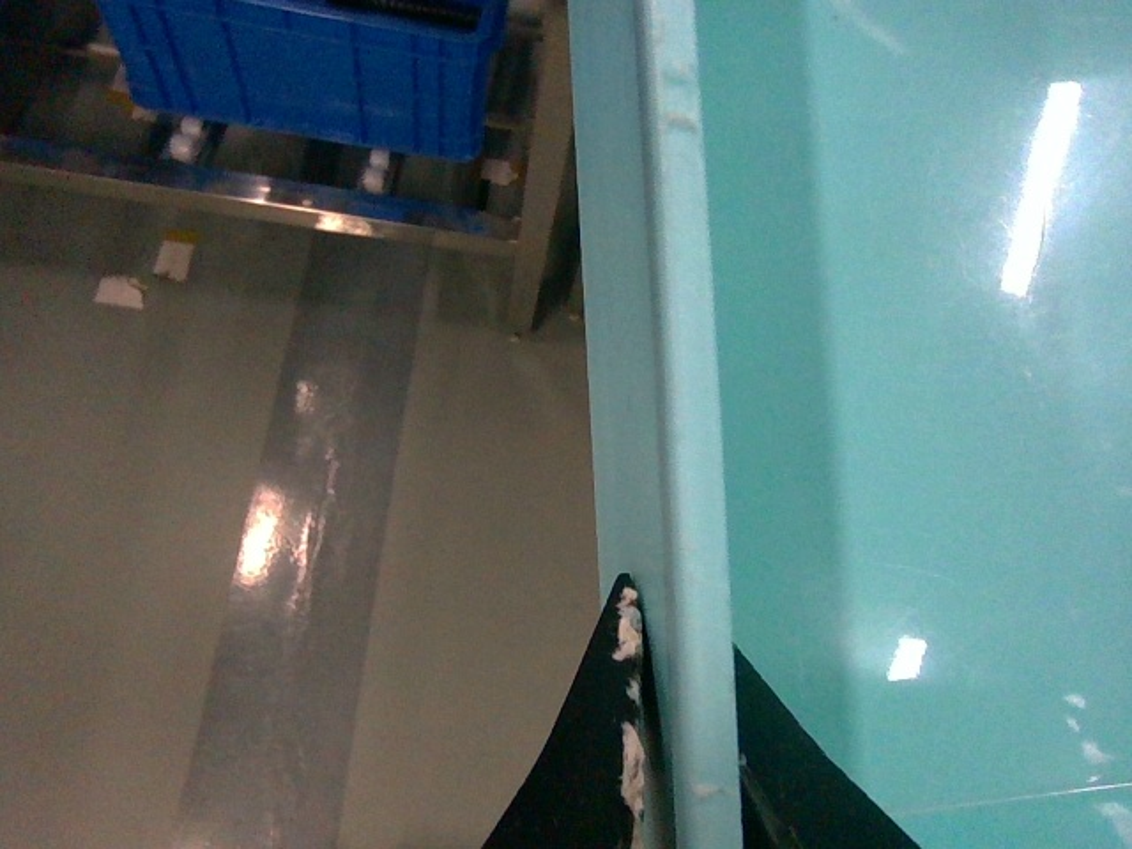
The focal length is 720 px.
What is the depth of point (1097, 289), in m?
0.17
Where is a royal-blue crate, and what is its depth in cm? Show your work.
Location: (312, 69)
Edges: (130, 79), (487, 79)
Size in pixels = 487 - 130 = 357 px
Real size ≈ 37.4 cm
Depth = focal length × real size / size in pixels = 720 × 37.4 / 357 = 75.4 cm
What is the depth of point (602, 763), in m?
0.06
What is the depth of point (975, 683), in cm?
16.0
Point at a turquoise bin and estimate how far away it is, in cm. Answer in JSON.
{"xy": [858, 204], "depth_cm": 16.8}
